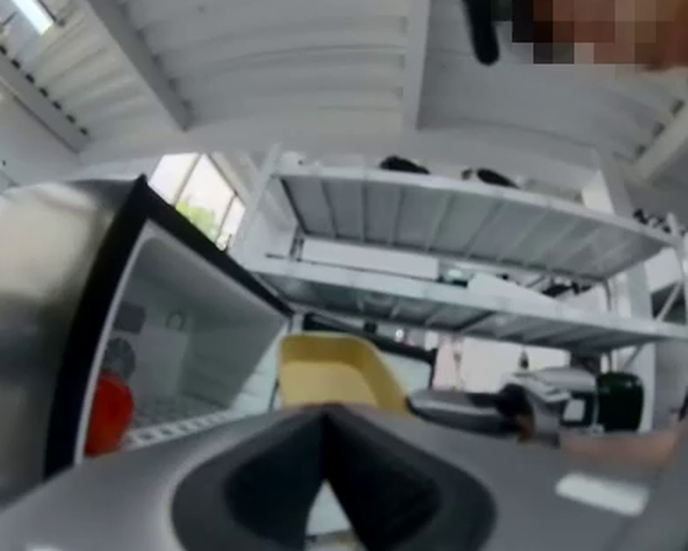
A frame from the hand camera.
(1) ok so the surface at [200, 320] and the surface at [274, 212], which one is further away from the camera in this shot
Use a full sentence.
Solution: Between the surface at [200, 320] and the surface at [274, 212], the one lying at greater depth is the surface at [274, 212].
(2) Estimate the distance from the camera to the surface at [344, 207]. Use a full sentence.
Solution: As far as I can tell, the surface at [344, 207] is 1.21 meters from the camera.
(3) From where the camera stands, is the surface at [475, 151] or the surface at [317, 198] closer? Use a full sentence.
Solution: Of the surface at [475, 151] and the surface at [317, 198], the shallower in depth is the surface at [317, 198].
(4) Between the surface at [269, 224] and the surface at [173, 340], which is nearer the lens? Use a full sentence.
Solution: Between the surface at [173, 340] and the surface at [269, 224], the one more in the foreground is the surface at [173, 340].
